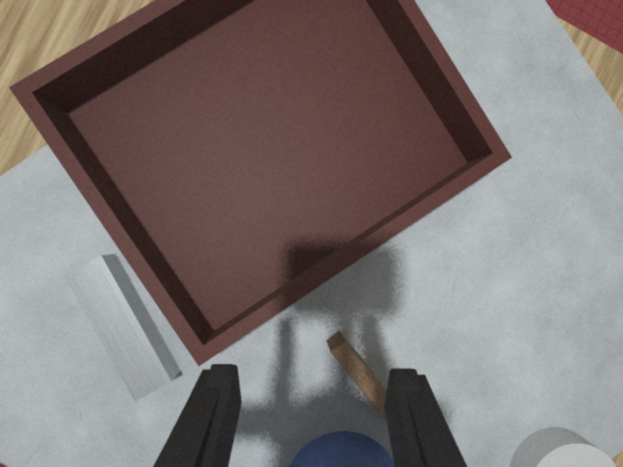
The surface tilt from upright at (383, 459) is 2 degrees.
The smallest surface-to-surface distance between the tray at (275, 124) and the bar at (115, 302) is 1.7 cm.
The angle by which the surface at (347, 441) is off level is 89 degrees.
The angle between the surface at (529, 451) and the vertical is 0 degrees.
